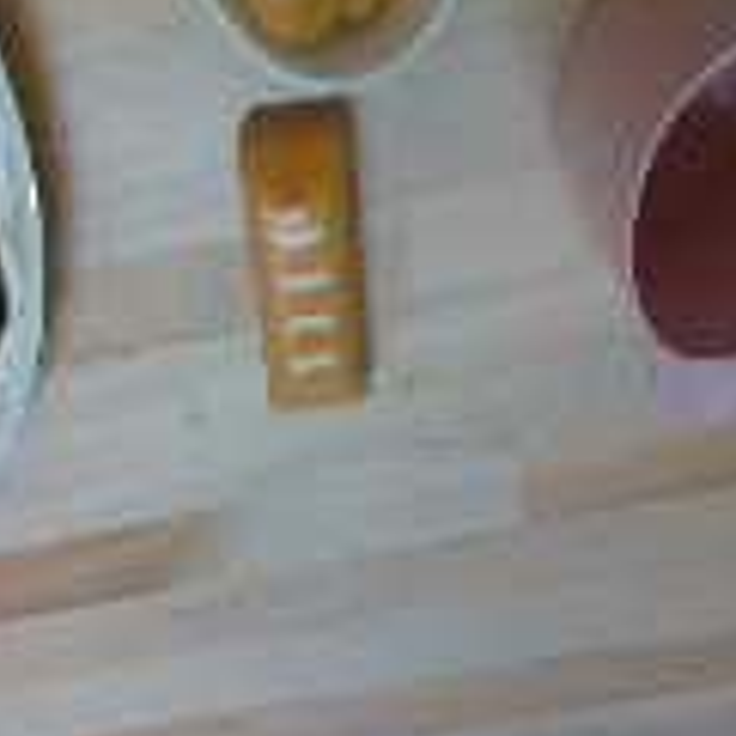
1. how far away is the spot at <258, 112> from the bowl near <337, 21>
The distance is about 45mm.
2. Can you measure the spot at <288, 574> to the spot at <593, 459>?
Straight line: 163mm.
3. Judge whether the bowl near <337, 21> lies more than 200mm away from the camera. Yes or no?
yes
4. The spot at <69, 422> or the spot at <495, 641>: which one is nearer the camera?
The spot at <69, 422>, by the look of it.
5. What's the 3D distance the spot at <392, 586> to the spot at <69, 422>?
They're about 174mm apart.
